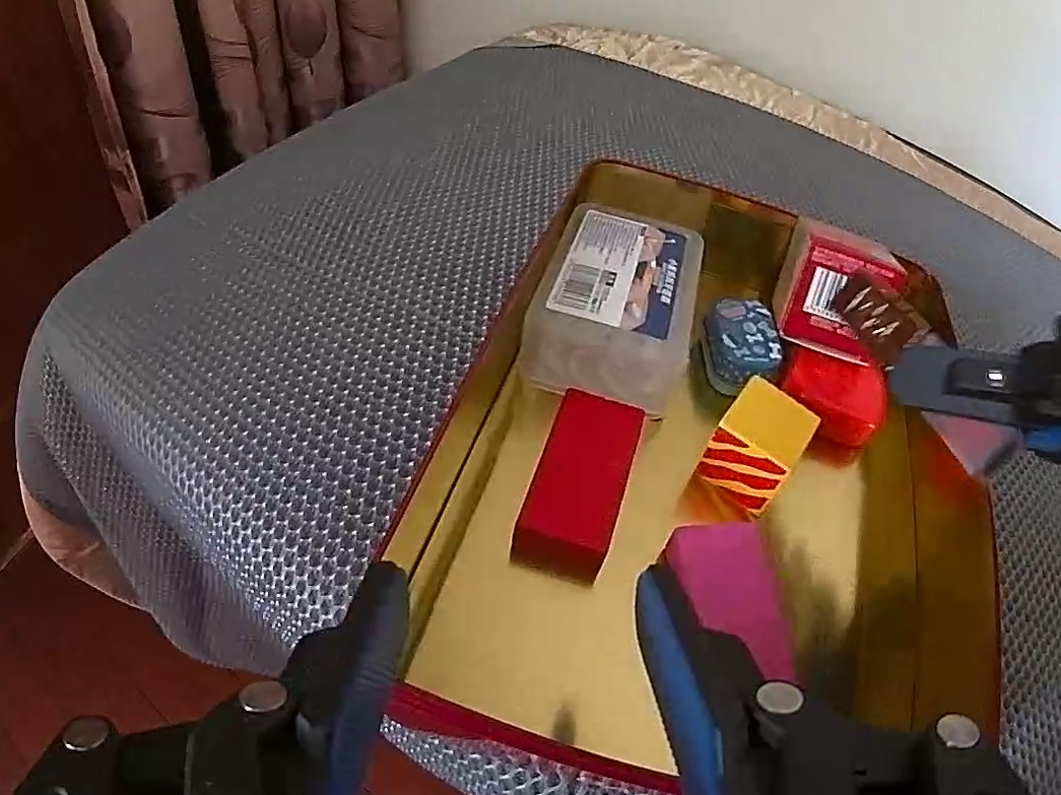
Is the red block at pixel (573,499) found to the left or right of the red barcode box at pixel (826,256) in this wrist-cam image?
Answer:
left
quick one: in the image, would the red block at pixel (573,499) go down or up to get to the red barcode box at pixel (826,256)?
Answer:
up
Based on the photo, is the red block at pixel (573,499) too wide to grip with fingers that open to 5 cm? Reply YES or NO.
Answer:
NO
